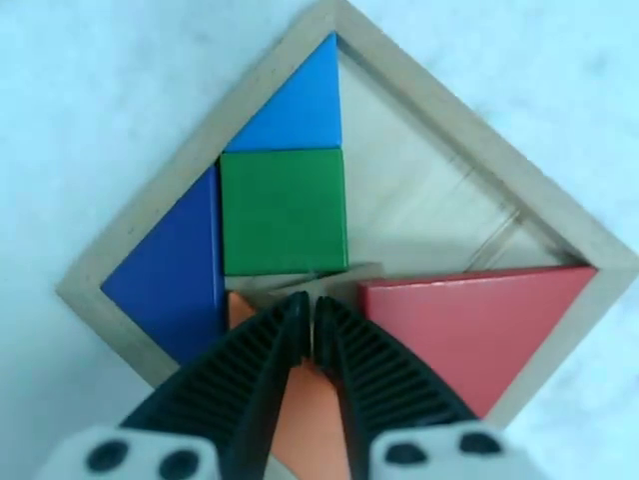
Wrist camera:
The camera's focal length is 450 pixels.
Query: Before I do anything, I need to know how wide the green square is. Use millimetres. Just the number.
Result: 38
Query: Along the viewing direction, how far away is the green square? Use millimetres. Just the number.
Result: 142
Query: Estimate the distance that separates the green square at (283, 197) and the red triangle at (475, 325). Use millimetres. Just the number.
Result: 70
